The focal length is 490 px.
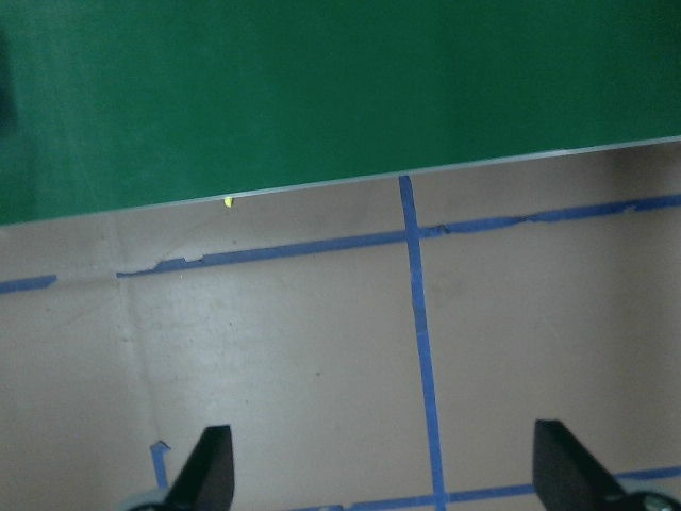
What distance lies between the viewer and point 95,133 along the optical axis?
1.084ft

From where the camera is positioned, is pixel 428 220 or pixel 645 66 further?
pixel 428 220

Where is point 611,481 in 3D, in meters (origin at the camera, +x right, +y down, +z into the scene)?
(0.061, 0.052, 0.112)

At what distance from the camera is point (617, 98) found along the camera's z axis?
324 millimetres

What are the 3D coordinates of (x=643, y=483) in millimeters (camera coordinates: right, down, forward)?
(272, 209, 446)

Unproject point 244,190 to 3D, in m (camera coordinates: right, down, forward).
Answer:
(-0.068, -0.044, 0.333)

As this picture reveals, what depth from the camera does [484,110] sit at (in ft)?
1.067

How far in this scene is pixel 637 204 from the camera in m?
0.407

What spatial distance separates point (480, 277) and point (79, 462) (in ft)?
1.306

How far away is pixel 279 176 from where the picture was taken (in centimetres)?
33.1

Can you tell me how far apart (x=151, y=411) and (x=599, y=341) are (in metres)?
0.399

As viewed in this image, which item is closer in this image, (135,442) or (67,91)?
(67,91)

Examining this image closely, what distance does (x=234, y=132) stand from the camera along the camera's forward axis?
1.080ft

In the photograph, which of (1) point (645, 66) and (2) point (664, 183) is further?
(2) point (664, 183)

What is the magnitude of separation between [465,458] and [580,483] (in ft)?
1.171

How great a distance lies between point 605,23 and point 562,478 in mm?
305

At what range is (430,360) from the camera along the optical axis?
43.0 cm

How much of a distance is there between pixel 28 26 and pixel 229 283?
22.9cm

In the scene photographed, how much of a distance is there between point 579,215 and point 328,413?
0.274m

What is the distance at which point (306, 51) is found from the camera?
322 mm

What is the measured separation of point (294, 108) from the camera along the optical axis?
0.327 m
